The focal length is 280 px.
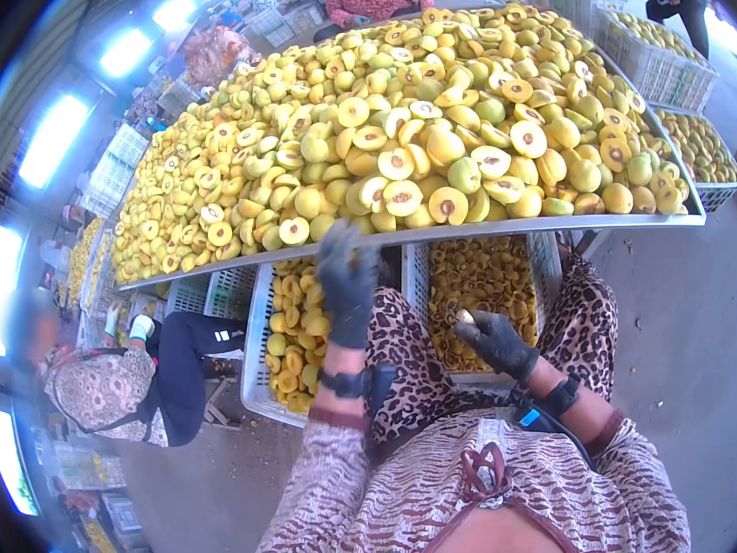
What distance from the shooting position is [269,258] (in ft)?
1.981

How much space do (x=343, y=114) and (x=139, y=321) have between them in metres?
0.900

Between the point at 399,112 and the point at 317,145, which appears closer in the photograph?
the point at 399,112

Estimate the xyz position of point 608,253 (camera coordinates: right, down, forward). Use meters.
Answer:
(0.764, -0.081, 0.663)

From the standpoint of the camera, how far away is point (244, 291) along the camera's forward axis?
44.06 inches

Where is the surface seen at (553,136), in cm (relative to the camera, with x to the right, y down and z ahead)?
(33.0, -26.1, 38.8)

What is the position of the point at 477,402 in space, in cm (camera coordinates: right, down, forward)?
(18.8, 22.1, 43.2)

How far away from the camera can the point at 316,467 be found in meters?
0.289

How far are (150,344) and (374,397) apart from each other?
0.845 m

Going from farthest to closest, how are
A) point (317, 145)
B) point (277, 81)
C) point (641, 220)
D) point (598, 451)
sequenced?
point (277, 81) > point (317, 145) > point (641, 220) > point (598, 451)

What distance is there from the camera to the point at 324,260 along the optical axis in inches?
14.72

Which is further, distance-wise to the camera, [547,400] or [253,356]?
[253,356]

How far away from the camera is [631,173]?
31.6cm

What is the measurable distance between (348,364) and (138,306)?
4.957ft

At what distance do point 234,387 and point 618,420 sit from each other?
126.1cm

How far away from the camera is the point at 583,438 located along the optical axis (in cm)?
22.6

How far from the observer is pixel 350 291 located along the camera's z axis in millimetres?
356

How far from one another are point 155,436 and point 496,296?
44.74 inches

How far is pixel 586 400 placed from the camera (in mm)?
258

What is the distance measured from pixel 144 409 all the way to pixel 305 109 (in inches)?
39.18

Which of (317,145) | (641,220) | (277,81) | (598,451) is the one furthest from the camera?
(277,81)

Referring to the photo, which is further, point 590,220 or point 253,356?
point 253,356

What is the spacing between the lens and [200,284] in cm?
114.9
